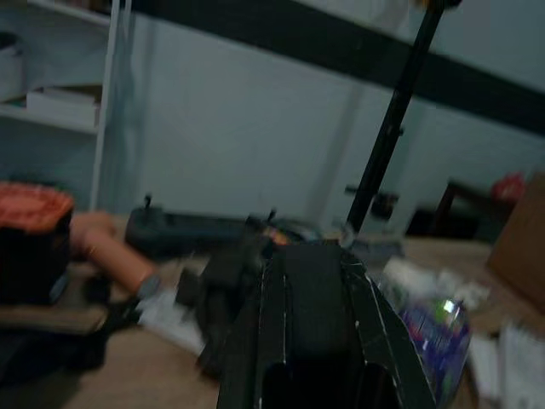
Looking through the camera, the surface at (446, 313) is about 0.317 m away.
distance from the surface at (386, 153) to the surface at (43, 309) is roughly 1.223 m
Depth-wise, the surface at (361, 244) exceeds the surface at (387, 336) by 0.433 m.
Between the surface at (360, 360) and the surface at (186, 294), the one closer to the camera is the surface at (360, 360).
